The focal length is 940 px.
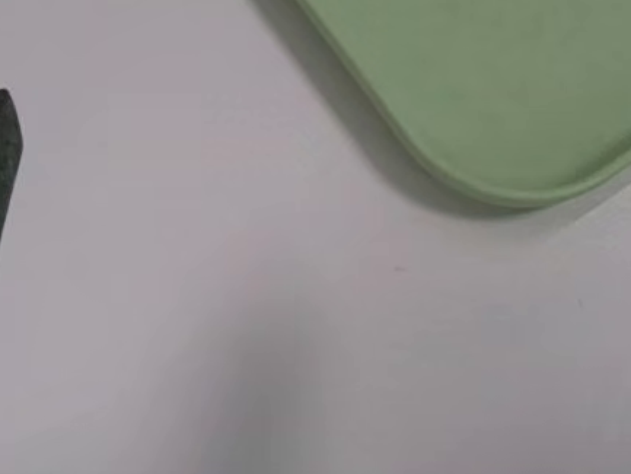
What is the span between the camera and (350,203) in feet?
0.77

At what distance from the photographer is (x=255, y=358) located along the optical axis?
225 millimetres

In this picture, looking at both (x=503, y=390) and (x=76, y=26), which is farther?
(x=76, y=26)

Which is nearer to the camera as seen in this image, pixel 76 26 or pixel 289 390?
pixel 289 390

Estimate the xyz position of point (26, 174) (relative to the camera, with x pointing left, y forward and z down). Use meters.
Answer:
(0.073, 0.235, -0.016)

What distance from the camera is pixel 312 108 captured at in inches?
9.55

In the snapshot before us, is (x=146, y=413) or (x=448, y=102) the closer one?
(x=146, y=413)

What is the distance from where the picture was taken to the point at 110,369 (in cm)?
22.3

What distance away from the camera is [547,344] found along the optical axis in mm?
228

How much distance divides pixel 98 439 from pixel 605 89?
154 mm

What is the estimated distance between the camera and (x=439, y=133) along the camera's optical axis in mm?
240

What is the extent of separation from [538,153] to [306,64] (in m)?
0.06

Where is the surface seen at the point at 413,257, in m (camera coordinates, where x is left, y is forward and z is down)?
(-0.024, 0.233, 0.005)

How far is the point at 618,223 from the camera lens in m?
0.24

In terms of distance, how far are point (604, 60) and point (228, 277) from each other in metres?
0.11

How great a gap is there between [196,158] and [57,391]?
0.07 m

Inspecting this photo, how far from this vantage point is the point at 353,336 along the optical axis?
227mm

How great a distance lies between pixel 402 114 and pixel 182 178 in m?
0.06

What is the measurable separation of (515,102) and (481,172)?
0.02 meters

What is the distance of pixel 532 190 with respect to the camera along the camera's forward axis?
236mm

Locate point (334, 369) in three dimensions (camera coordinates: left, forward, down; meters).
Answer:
(-0.004, 0.225, 0.031)
